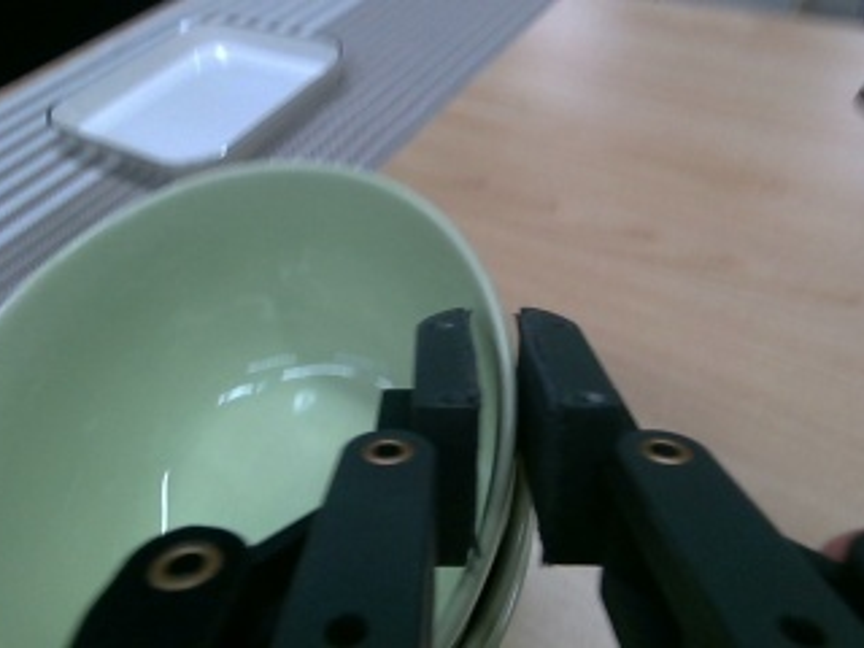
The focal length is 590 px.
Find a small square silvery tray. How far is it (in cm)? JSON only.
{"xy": [182, 114], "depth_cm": 38.3}
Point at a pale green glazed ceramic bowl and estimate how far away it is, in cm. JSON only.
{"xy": [152, 400], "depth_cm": 16.2}
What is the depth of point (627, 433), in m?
0.073
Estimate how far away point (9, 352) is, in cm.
13.2
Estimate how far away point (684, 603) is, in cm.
5.2
